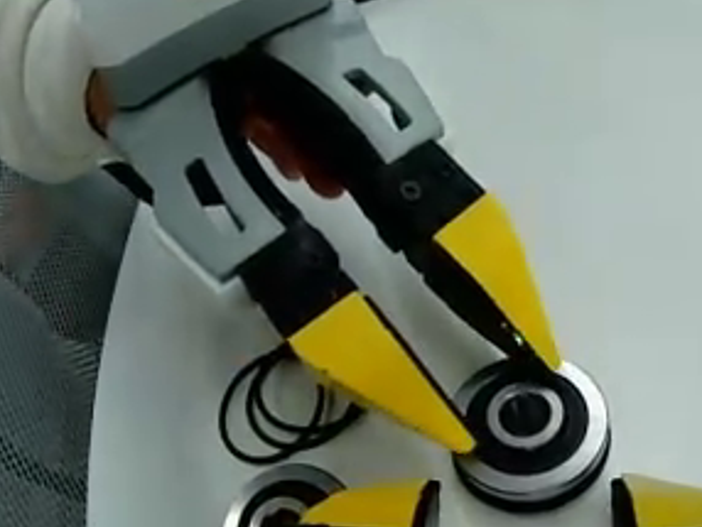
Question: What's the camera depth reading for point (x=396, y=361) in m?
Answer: 0.121

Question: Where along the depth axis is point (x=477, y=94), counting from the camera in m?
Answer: 0.293

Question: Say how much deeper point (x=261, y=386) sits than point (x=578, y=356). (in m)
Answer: 0.037

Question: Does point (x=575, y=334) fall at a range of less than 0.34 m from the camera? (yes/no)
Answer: yes

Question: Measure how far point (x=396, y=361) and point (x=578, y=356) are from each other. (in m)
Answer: 0.063

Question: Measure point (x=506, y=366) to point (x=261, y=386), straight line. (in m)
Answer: 0.092

